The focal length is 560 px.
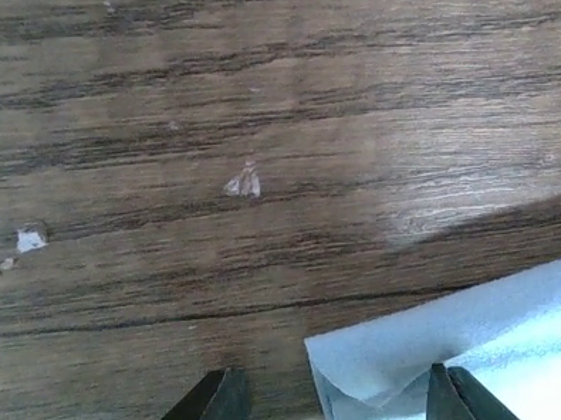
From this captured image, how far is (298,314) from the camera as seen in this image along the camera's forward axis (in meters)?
0.09

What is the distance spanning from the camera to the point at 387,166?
8.6 centimetres

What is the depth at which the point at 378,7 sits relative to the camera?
0.08m

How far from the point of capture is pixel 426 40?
81mm

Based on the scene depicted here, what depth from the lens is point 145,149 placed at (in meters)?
0.08

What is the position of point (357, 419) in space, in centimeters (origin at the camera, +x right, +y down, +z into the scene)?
(1.4, 3.8, 10.0)

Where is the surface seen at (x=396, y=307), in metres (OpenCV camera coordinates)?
(0.020, 0.017, 0.094)

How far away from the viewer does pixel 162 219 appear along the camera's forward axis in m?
0.09

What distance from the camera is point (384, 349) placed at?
0.09 m

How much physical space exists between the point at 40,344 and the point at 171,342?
2.1 cm

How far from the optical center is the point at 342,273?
0.09 metres

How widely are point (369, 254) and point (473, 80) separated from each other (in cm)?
3.2

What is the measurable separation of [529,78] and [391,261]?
0.120 ft

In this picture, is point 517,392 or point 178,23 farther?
point 517,392

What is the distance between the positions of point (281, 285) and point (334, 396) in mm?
23

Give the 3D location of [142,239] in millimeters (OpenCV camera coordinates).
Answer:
(-21, 4, 89)

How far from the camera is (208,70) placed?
0.08 metres

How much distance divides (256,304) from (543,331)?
50 millimetres
